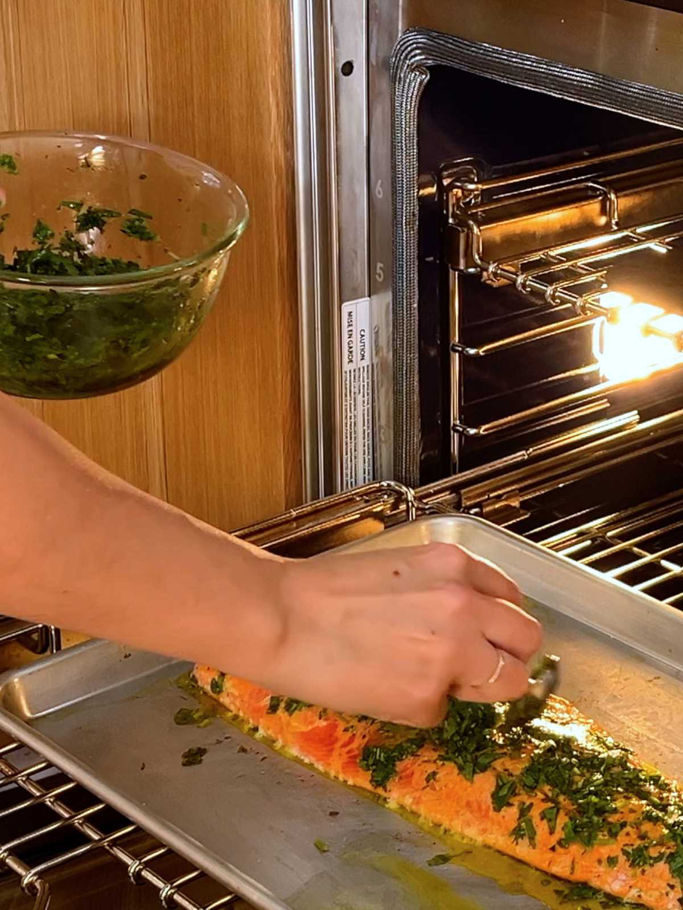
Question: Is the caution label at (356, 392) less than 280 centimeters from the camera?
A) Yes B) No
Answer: A)

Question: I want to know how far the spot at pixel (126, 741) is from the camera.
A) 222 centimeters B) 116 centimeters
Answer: B)

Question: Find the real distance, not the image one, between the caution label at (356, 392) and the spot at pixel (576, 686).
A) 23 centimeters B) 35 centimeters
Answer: A)

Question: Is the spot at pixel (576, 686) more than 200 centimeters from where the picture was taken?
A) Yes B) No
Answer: B)

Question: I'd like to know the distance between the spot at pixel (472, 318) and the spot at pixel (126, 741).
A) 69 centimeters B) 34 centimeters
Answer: B)

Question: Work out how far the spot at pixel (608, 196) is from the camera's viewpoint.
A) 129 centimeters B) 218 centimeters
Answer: A)

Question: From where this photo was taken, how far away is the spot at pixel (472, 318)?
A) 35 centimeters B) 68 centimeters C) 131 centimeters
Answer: C)

